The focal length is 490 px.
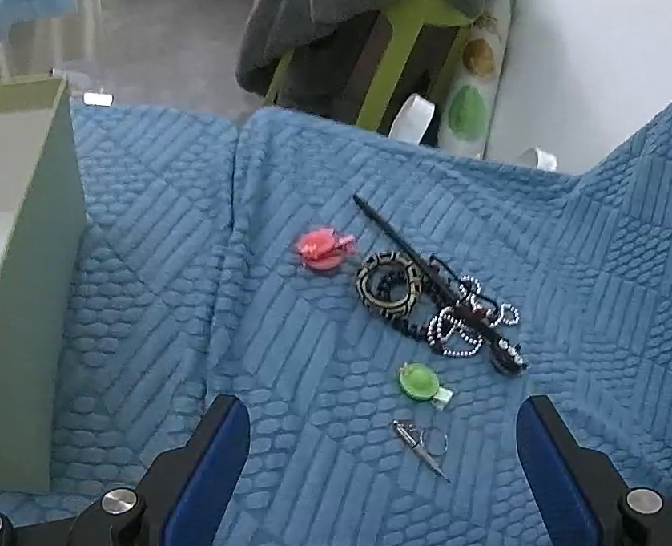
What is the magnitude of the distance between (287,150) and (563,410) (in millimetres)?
292

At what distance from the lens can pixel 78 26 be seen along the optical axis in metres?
0.76

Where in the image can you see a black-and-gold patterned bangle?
(388, 284)

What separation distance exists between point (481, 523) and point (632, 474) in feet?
0.50

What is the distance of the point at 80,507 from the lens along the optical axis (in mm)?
202

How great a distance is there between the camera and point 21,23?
55.4 centimetres

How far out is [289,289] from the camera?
1.026 ft

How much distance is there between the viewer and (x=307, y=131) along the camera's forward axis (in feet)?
1.33

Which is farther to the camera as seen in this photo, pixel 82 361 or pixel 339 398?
pixel 339 398

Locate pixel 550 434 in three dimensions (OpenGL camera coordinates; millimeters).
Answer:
(45, -35, -94)

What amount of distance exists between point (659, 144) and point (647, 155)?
0.02 m

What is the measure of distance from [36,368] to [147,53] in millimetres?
1128

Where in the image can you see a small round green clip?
(419, 380)

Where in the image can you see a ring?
(430,442)

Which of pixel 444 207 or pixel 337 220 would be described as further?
pixel 444 207

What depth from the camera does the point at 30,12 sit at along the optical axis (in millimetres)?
534

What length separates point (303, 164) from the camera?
1.257 ft

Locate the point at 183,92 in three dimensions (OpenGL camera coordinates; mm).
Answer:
(-352, 405, -1033)

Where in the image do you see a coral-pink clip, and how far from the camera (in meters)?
(323, 248), 0.316 meters

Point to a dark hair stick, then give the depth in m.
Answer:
(395, 240), 0.362 m

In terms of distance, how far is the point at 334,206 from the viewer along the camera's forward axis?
1.205 ft

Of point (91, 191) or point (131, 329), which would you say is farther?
point (91, 191)
